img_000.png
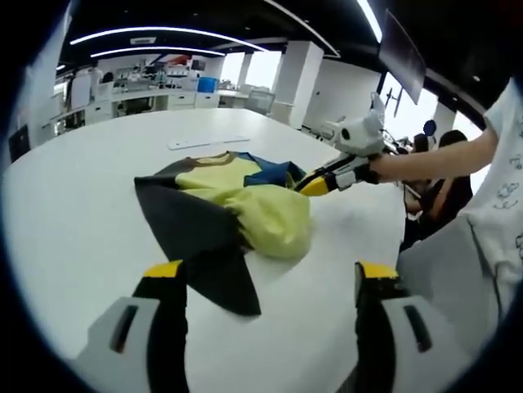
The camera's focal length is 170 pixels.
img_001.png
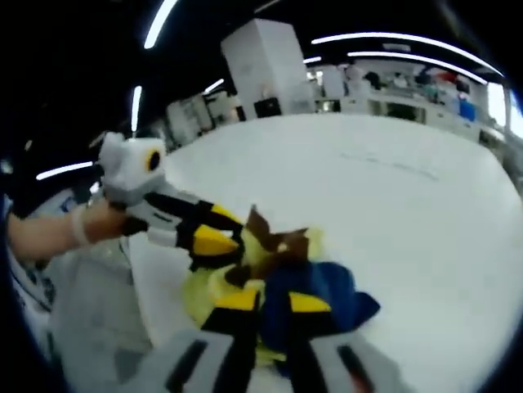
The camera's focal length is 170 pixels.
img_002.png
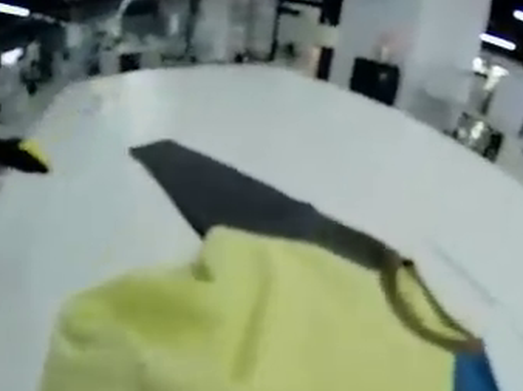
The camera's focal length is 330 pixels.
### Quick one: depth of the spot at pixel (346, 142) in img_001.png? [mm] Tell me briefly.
Around 472 mm.

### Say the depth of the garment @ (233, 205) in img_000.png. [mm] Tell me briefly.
Looks like 244 mm.

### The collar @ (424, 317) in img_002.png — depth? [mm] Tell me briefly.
Maybe 256 mm.

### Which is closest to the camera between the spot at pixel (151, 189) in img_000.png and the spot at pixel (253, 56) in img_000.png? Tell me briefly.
the spot at pixel (151, 189) in img_000.png

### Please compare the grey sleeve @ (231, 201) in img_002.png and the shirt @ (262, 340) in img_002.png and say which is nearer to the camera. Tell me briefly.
Going with the shirt.

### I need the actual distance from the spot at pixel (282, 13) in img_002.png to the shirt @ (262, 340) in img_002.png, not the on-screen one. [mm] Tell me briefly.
About 5989 mm.

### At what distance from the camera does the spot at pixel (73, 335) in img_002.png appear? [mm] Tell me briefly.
It's roughly 181 mm from the lens.

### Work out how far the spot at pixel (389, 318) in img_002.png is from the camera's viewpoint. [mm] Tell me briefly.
The depth is 251 mm.

